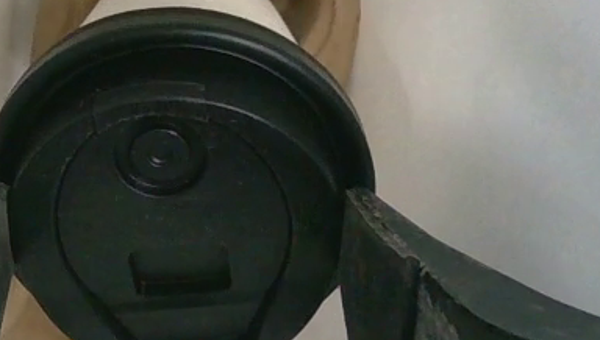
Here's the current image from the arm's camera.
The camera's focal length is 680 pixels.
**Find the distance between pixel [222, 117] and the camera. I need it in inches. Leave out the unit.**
4.9

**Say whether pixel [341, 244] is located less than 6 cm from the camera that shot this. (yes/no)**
no

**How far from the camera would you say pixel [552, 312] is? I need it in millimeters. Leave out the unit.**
87

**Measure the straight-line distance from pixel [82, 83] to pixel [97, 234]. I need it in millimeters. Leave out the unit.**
31

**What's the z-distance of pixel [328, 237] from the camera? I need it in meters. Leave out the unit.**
0.143

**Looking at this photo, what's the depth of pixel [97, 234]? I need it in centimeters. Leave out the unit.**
13.4

